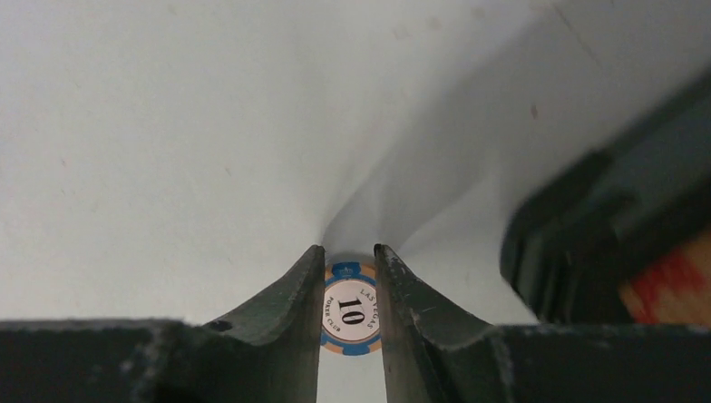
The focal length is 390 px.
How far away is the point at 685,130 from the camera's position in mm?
113

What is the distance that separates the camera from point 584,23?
0.426 ft

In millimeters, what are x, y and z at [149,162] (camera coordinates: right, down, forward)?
(-77, -14, 144)

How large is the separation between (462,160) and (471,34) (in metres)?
0.042

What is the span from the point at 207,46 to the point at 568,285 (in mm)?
134

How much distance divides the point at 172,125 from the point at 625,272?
0.147 m

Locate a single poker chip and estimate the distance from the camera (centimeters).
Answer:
(353,309), 15.0 centimeters

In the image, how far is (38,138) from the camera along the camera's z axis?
0.143 meters

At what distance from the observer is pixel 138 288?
155 millimetres

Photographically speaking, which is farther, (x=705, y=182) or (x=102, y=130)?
(x=102, y=130)

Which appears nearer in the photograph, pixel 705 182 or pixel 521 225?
pixel 705 182

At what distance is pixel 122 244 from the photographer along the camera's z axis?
15.1cm

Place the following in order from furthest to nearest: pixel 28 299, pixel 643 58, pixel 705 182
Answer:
pixel 28 299 → pixel 643 58 → pixel 705 182

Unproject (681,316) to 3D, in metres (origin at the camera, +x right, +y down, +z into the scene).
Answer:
(0.077, 0.027, 0.092)

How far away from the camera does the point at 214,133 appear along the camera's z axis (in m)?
0.141

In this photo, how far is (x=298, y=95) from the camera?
137mm

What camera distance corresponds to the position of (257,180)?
144 mm

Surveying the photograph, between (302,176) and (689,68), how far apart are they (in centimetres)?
13.7
